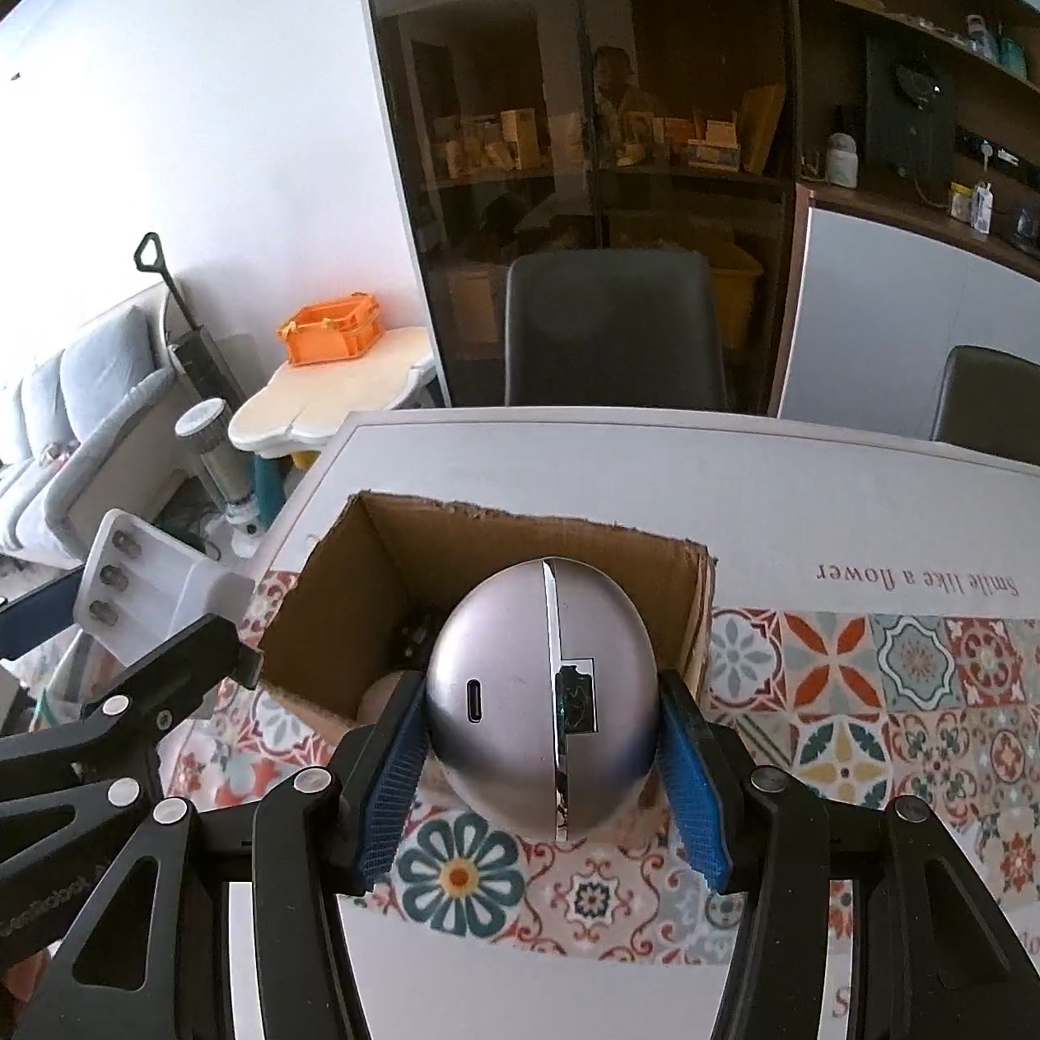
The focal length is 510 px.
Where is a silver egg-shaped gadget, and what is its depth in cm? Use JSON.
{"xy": [543, 701], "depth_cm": 9.7}
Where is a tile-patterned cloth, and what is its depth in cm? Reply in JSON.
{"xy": [900, 716], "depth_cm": 32.4}
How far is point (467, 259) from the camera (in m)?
1.075
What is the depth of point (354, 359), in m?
1.377
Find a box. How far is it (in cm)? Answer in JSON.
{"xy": [392, 557], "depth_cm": 36.9}
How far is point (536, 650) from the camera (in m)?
0.100
